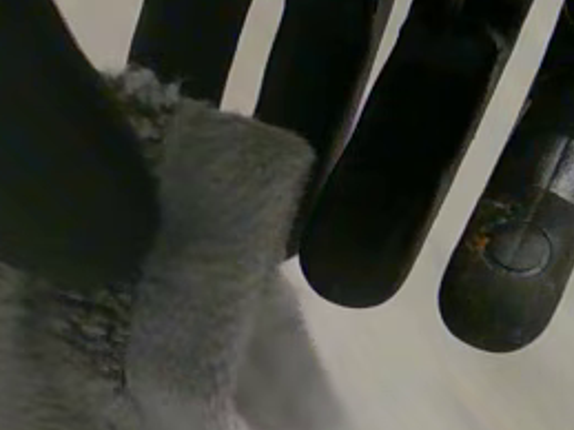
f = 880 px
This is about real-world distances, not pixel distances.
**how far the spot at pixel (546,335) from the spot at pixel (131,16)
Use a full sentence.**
Measured in 3D, the distance from the spot at pixel (546,335) to the spot at pixel (131,16) is 41.5 centimeters.

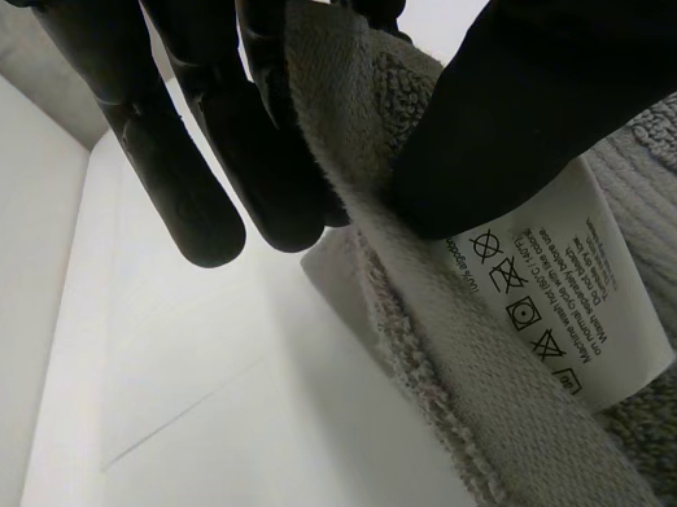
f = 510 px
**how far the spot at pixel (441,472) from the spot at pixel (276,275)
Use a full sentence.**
Measured in 3D, the distance from the spot at pixel (441,472) to the spot at pixel (276,275) is 15.3 centimeters.

